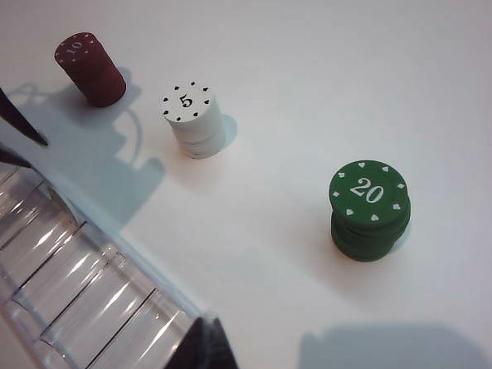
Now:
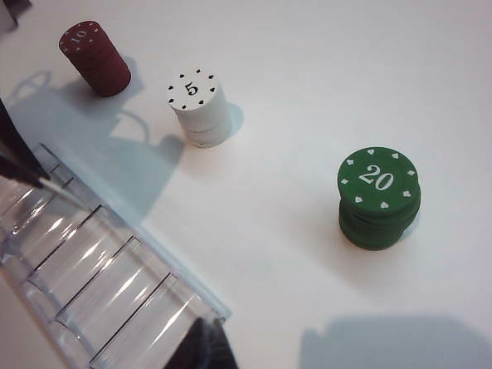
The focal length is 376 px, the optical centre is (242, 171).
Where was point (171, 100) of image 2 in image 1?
[166, 112]
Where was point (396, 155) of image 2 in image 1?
[386, 169]
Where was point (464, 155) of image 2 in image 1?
[455, 167]
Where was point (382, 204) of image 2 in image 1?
[373, 217]
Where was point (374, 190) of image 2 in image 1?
[365, 203]
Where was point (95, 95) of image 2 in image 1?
[90, 106]
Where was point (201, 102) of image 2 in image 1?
[195, 114]
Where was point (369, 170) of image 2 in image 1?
[360, 183]
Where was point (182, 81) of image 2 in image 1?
[177, 93]
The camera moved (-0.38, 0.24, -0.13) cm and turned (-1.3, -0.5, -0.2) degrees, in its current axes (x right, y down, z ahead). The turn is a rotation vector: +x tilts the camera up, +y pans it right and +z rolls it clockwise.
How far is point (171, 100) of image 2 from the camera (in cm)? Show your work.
In image 1: (166, 112)
Lens distortion: small
Without the rotation = (166, 112) rotated by (1.3, 0.5, 0.2) degrees = (169, 103)
Shift in y = 103 − 100 = 3 px, too small to triangulate
Depth by eye ≈ 26.6 cm
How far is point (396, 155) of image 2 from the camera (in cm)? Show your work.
In image 1: (386, 169)
Lens distortion: small
Without the rotation = (386, 169) rotated by (1.3, 0.5, 0.2) degrees = (390, 161)
Shift in x = 390 − 396 = -6 px, too small to triangulate
Depth by eye ≈ 20.1 cm
